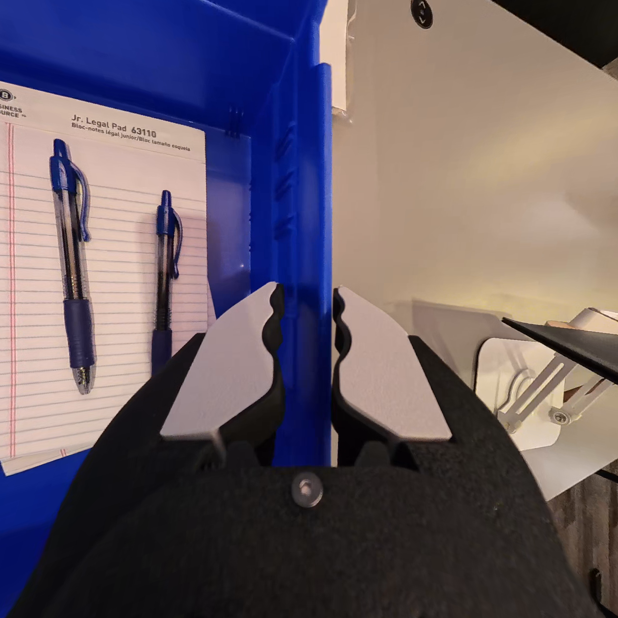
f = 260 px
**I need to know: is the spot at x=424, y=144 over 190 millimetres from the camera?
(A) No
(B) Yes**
B

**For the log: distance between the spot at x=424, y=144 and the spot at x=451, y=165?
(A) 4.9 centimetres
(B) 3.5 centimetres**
A

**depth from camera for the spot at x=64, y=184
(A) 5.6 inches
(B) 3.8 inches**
A

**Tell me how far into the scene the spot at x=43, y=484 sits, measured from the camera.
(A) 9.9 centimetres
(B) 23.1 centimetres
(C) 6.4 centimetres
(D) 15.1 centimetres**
D

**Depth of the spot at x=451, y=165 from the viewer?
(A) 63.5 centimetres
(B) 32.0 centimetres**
B

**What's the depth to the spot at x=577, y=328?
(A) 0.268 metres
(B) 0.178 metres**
A

